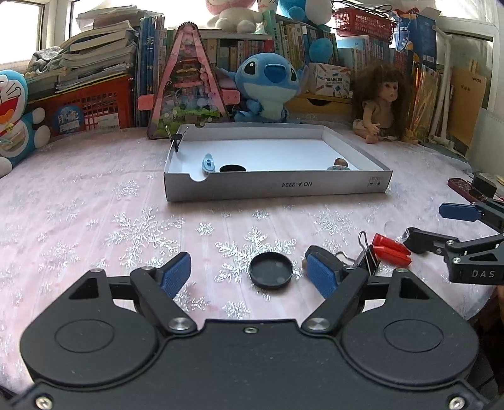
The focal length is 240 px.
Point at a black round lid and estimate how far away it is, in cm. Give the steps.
Location: (271, 270)
Opposite edges: (249, 271), (292, 271)
Apparent size = 292 − 249 = 43 px
Real size ≈ 3.4 cm
Depth = focal length × real size ÷ apparent size = 240 × 3.4 ÷ 43 = 19.0 cm
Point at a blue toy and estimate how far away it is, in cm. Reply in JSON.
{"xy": [208, 164], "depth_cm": 31.8}
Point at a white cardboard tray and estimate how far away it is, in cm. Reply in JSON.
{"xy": [277, 186], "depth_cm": 26.7}
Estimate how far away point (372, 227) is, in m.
0.24
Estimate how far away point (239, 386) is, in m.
0.04
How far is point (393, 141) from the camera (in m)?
0.57
